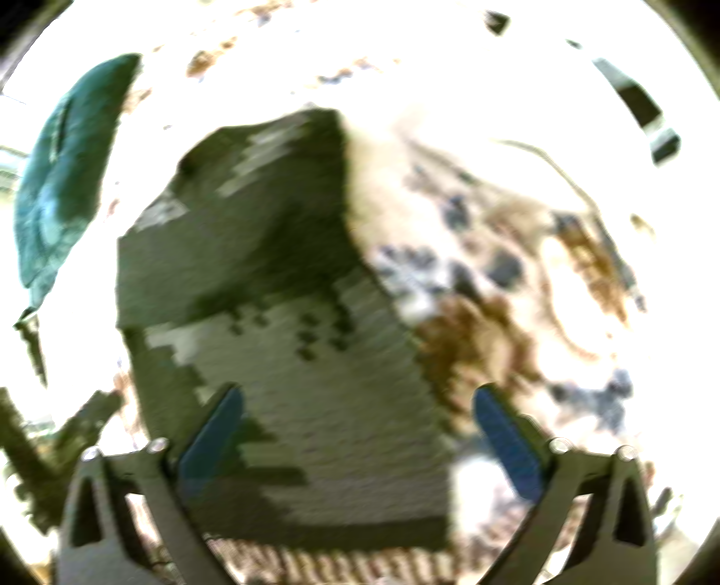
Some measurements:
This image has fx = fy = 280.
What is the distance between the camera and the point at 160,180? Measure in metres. 0.409
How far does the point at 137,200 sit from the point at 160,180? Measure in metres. 0.087
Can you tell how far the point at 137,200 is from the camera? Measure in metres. 0.425
